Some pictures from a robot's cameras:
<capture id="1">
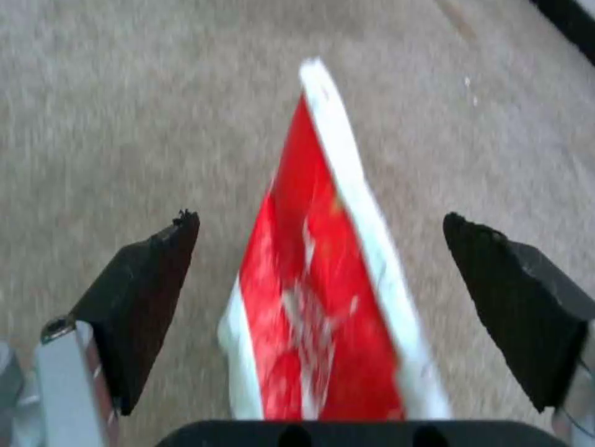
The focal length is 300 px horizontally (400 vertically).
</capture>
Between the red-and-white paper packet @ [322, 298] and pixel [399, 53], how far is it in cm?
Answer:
Straight line: 32.4 cm.
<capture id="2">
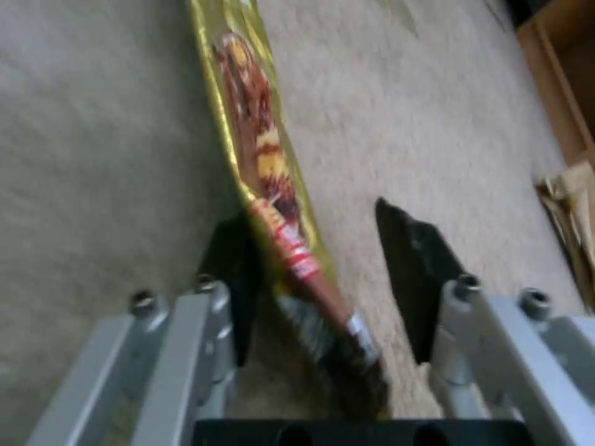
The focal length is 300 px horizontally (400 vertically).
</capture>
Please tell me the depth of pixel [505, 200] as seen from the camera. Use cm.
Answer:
About 29.6 cm.
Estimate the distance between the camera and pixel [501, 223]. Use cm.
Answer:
27.0 cm.
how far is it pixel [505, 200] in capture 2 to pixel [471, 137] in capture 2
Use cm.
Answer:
I'd say 6.4 cm.
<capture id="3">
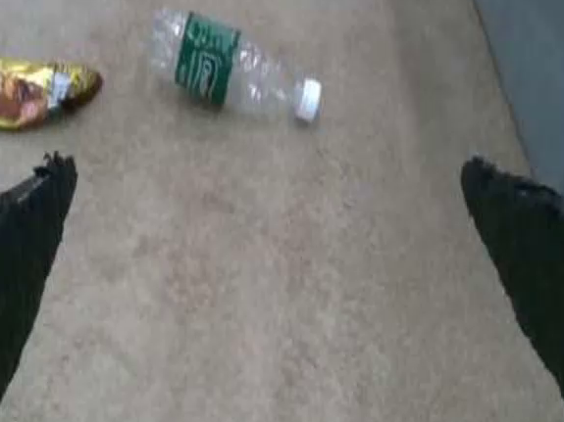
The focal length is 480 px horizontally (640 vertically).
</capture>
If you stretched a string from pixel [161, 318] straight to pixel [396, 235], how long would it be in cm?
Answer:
It comes to 21.8 cm.
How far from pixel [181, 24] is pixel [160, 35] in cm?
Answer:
About 2.3 cm, straight-line.
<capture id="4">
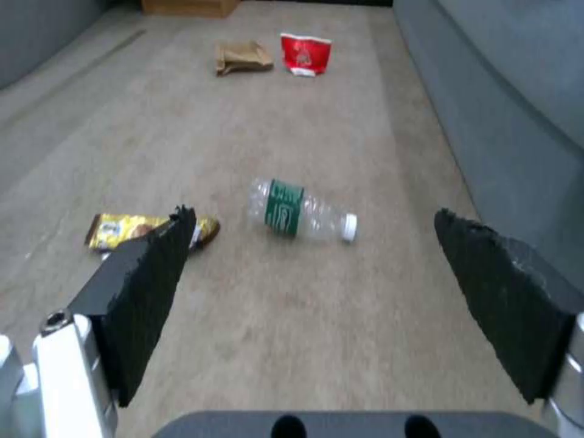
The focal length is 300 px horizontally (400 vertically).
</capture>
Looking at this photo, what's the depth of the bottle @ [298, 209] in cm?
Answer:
46.2 cm from the camera.
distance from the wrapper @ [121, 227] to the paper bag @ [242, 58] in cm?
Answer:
Just about 61.1 cm.
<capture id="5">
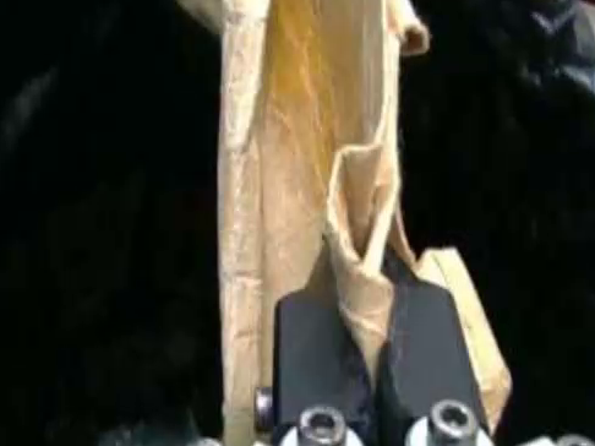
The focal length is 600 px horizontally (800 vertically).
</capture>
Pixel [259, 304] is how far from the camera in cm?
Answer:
About 12.6 cm.
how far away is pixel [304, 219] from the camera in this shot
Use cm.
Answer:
Somewhere near 13.4 cm.
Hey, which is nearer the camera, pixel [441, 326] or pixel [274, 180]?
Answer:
The nearer one is pixel [441, 326].
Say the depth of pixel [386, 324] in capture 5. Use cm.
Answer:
Close to 11.0 cm.
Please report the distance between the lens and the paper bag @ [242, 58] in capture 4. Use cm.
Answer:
The depth is 93.7 cm.
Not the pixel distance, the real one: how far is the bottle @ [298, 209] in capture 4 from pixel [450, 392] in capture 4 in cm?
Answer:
Close to 26.6 cm.
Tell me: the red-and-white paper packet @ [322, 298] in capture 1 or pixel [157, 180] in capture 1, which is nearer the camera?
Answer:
The red-and-white paper packet @ [322, 298] in capture 1 sits closer.
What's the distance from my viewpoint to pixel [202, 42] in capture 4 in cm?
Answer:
Close to 116.6 cm.
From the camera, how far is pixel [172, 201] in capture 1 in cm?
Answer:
Looks like 17.5 cm.
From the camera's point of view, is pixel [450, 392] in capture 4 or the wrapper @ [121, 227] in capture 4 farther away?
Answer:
The wrapper @ [121, 227] in capture 4 is farther.
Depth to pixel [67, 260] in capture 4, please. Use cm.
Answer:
About 46.4 cm.
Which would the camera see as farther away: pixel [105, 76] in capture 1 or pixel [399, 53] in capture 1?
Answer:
It would be pixel [399, 53] in capture 1.
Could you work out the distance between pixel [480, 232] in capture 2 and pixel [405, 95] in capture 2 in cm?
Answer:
9.9 cm
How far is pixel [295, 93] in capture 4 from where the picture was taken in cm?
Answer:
Roughly 86.9 cm from the viewpoint.
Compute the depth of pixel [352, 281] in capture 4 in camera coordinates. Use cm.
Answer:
The depth is 44.4 cm.
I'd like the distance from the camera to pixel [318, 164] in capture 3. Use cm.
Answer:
The depth is 48.2 cm.
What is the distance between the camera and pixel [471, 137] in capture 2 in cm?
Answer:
Roughly 27.7 cm.
